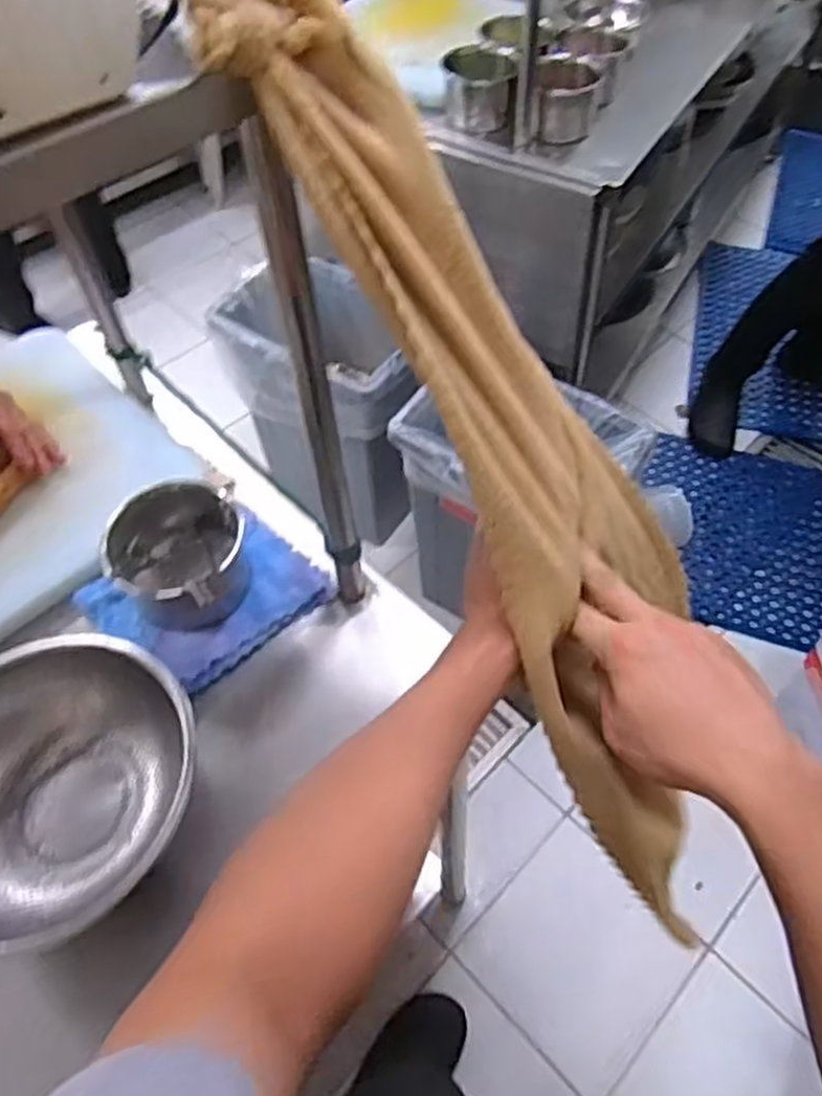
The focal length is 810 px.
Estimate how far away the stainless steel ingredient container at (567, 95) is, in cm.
126.7
